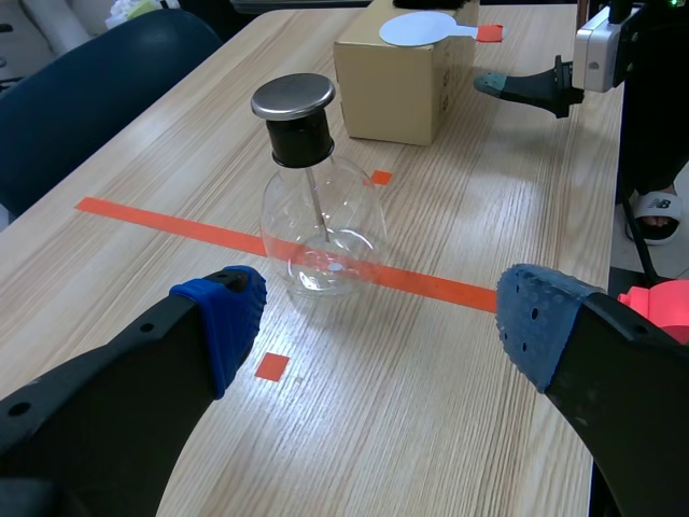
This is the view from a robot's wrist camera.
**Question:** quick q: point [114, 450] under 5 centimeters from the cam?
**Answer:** No.

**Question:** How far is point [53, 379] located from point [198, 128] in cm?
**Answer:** 53.8 centimeters.

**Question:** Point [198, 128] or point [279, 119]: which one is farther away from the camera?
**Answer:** Point [198, 128].

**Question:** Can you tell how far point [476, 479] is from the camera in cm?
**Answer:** 23.9 centimeters.

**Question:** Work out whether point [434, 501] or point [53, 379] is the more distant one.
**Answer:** Point [434, 501].

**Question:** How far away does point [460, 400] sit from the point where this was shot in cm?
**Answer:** 26.9 centimeters.

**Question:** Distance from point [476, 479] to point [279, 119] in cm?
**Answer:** 23.0 centimeters.

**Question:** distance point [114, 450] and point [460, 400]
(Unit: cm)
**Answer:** 23.0 centimeters.

